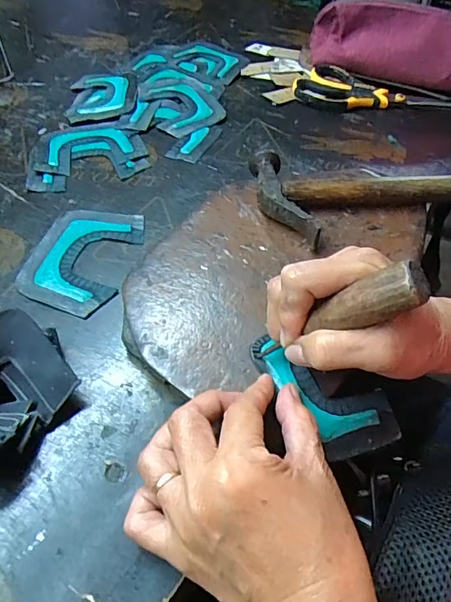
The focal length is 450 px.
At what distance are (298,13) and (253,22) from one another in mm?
78

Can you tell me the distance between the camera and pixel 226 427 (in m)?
0.227

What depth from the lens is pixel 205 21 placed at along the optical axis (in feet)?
2.176

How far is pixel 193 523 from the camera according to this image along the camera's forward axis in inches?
7.97

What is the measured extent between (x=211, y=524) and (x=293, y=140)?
0.401 metres

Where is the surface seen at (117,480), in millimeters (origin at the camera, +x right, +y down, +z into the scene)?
(-63, 105, 265)

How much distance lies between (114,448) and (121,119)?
1.174 ft

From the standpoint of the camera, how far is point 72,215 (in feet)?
1.319

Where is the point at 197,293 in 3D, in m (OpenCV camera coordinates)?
(-0.020, -0.006, 0.330)

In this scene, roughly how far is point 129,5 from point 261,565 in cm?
77.4

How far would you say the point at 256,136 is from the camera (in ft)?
1.582

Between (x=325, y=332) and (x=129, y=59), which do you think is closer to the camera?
(x=325, y=332)

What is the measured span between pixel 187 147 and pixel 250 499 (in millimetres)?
367

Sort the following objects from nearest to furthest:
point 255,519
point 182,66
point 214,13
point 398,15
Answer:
1. point 255,519
2. point 398,15
3. point 182,66
4. point 214,13

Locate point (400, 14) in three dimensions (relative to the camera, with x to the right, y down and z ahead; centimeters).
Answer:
(19.8, -32.3, 50.8)

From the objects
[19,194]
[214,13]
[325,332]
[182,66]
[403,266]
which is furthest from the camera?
[214,13]

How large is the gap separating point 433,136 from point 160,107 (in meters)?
0.315

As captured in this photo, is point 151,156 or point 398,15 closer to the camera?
point 151,156

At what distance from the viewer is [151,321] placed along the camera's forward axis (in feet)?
1.024

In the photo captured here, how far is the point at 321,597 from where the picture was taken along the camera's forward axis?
0.184 metres

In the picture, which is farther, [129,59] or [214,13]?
[214,13]

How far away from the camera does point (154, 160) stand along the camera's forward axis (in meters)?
0.455

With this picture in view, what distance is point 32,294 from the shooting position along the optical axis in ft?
1.132
